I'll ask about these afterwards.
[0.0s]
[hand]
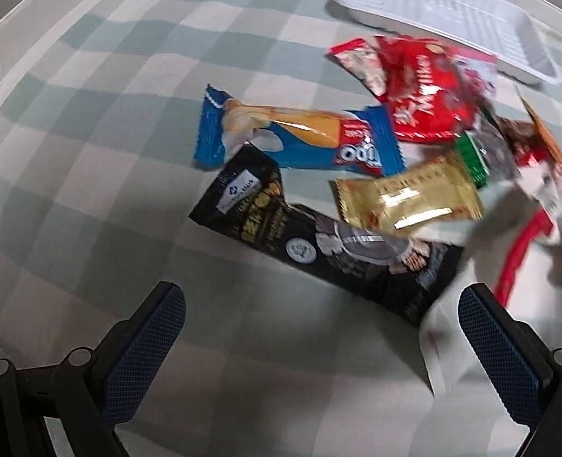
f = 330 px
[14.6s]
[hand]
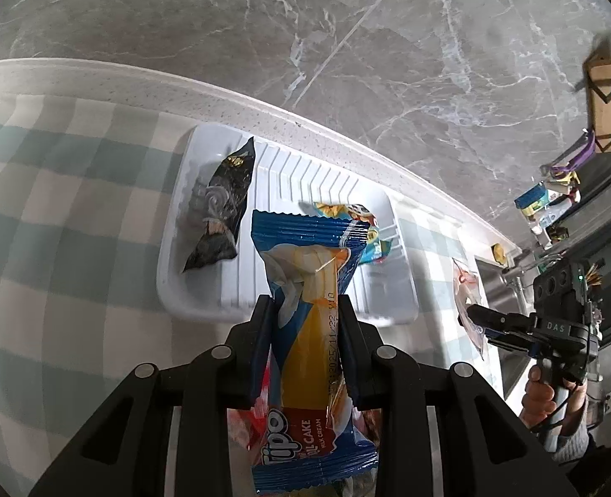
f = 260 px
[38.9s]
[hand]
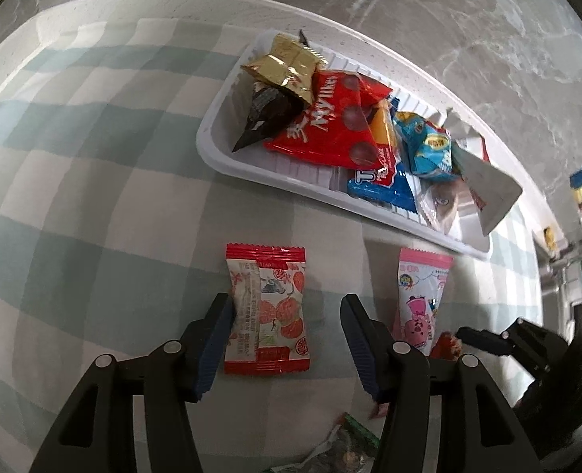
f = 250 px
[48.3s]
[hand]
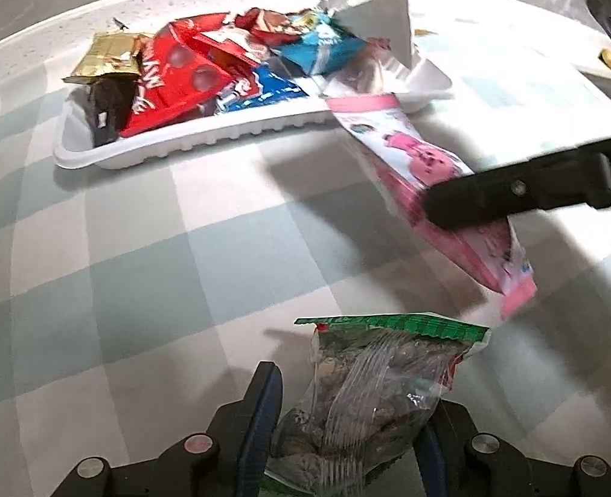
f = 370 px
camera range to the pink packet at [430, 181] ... 14.1 centimeters
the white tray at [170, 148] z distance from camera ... 20.6 centimeters
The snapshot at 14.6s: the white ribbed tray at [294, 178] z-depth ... 29.9 centimeters
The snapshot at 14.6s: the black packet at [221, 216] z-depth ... 19.0 centimeters
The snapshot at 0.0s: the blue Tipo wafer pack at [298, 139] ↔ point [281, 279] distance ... 8.6 centimeters
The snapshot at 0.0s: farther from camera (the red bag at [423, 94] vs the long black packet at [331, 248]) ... the red bag
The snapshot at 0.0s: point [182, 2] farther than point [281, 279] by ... 11.7 centimeters
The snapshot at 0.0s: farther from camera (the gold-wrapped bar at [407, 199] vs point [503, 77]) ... point [503, 77]
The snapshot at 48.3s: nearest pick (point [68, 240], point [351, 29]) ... point [68, 240]
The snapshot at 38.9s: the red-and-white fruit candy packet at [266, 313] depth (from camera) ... 11.6 centimeters
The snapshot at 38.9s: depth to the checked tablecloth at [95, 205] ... 11.0 centimeters
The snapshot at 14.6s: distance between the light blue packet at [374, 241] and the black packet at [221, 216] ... 14.8 centimeters
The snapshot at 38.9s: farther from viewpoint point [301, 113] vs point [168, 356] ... point [301, 113]
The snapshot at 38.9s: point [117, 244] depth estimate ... 11.0 centimeters
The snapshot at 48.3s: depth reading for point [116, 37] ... 21.3 centimeters
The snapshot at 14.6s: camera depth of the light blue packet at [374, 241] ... 25.5 centimeters
